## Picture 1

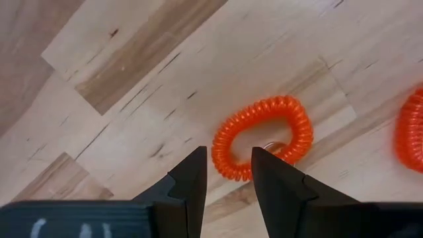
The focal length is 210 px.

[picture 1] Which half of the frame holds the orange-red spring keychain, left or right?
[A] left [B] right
B
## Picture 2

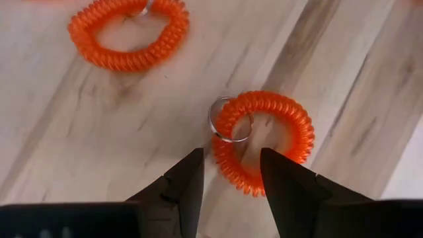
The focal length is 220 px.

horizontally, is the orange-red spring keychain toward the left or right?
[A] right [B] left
B
